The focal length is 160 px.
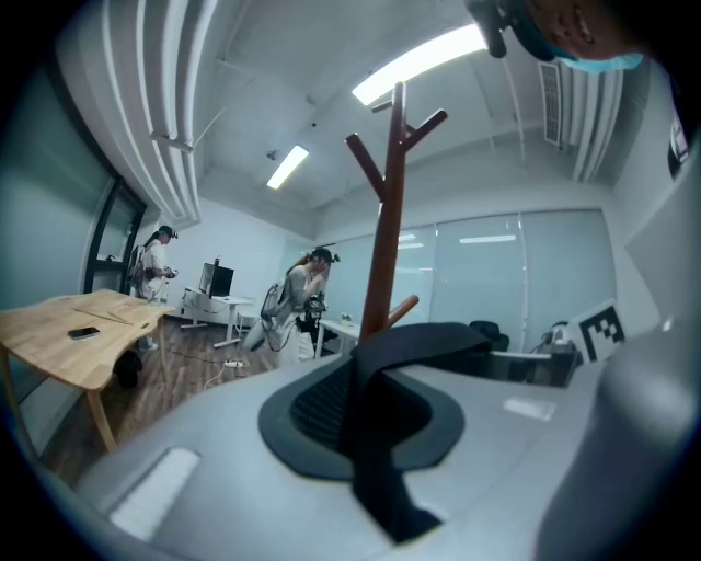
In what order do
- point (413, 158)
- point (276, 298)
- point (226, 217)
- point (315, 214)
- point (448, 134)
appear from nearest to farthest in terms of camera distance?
1. point (276, 298)
2. point (448, 134)
3. point (413, 158)
4. point (226, 217)
5. point (315, 214)

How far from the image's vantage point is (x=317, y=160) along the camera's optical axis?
2688mm

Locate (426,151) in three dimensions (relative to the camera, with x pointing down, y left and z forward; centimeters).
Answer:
(-198.3, -118.4, 212.8)

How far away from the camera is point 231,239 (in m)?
3.11

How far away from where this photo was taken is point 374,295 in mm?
196

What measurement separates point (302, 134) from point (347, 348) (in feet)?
11.92

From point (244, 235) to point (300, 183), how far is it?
173.7 centimetres

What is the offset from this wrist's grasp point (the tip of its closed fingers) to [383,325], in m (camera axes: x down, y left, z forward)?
(0.007, -0.031, 0.084)

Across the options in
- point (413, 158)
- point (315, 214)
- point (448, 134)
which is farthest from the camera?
point (315, 214)

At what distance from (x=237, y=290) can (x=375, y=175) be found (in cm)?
397.0

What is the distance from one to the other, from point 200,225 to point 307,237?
2.60 meters

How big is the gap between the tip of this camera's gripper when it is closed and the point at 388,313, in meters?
0.10

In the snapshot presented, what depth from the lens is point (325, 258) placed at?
62.78 inches

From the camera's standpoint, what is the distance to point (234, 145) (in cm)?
215.9

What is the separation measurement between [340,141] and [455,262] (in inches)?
99.59

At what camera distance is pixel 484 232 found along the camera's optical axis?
5.823ft

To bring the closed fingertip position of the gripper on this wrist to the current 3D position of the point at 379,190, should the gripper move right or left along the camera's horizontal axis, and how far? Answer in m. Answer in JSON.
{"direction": "right", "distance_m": 0.030}

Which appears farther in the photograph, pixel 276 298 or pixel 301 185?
pixel 301 185

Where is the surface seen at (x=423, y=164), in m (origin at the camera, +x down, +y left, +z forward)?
(-2.118, -1.351, 2.646)

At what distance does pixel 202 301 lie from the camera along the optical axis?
2.61 metres

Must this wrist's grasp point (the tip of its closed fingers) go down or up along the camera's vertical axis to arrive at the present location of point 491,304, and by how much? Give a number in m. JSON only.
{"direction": "down", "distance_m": 0.266}

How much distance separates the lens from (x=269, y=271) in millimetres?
3727

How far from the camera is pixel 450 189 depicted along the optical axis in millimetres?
2208

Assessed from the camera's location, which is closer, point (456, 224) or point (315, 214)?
point (456, 224)

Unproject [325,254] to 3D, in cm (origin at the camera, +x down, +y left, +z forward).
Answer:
(-21.3, 25.7, 159.9)

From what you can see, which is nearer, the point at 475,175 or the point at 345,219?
the point at 475,175

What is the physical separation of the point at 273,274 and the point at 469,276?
12.834 ft
